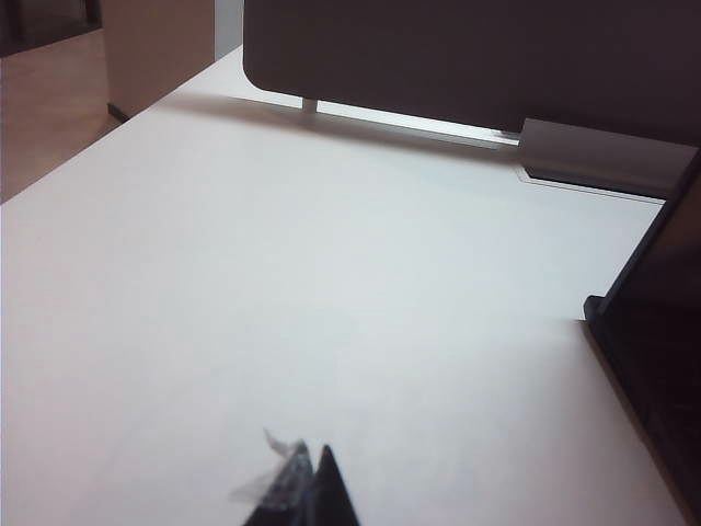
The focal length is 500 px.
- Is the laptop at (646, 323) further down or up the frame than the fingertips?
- up
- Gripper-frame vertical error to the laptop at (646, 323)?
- 5.3 in down
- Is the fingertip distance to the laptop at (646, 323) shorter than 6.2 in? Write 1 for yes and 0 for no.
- 0
